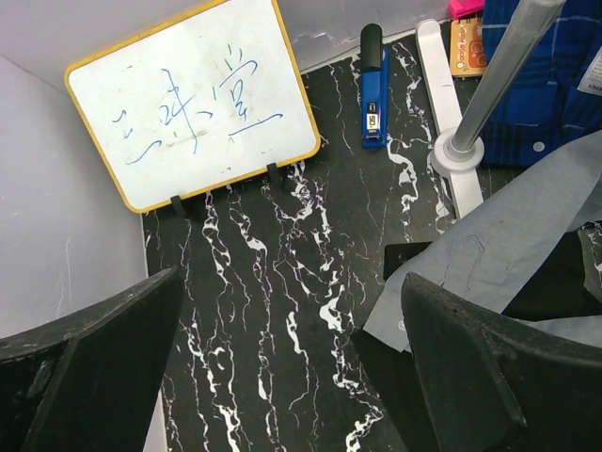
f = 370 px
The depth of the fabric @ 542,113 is 42.1 cm.
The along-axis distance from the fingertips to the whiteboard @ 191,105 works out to 34.8 cm.
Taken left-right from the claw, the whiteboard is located 13.5 cm left.
